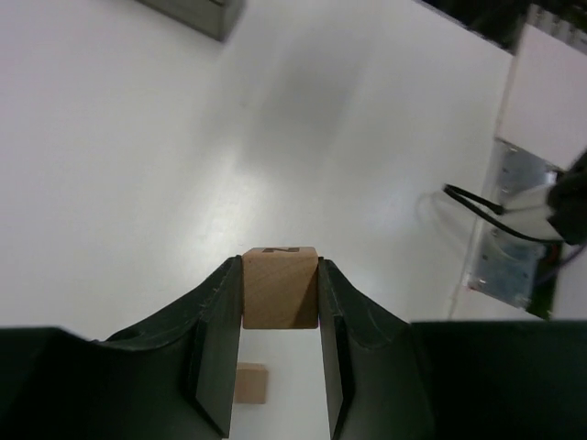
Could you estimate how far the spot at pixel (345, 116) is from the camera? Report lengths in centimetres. 42.9
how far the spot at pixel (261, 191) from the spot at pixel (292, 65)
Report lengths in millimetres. 160
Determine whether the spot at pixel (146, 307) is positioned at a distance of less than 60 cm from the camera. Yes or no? Yes
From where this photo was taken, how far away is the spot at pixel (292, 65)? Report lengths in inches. 16.7
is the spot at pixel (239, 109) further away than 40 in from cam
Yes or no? No
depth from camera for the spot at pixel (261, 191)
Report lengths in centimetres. 38.8
